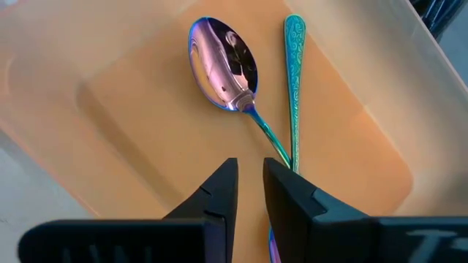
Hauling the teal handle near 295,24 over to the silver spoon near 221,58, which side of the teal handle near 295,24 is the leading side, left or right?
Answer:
Left
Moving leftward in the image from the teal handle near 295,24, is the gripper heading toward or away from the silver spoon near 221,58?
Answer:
Toward
